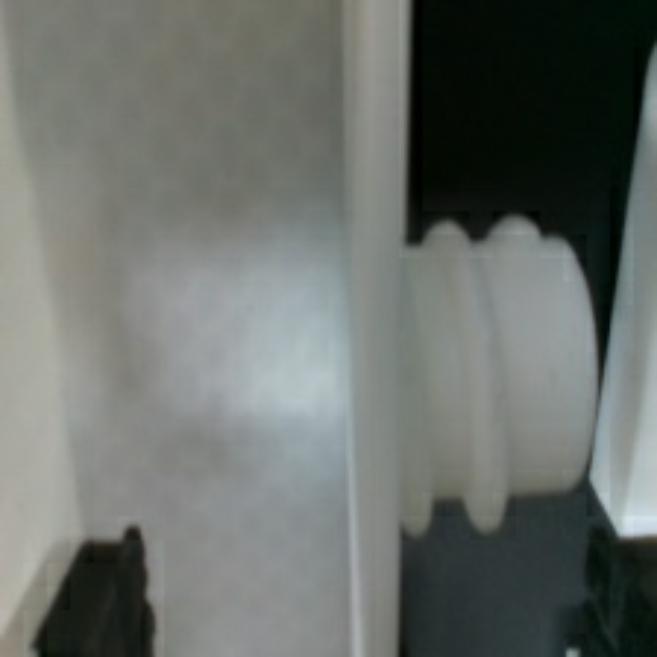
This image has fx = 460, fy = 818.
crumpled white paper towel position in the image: Not visible
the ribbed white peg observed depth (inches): 2
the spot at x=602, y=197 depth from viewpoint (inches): 4
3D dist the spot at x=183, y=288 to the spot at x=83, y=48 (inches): 1
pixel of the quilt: Not in view
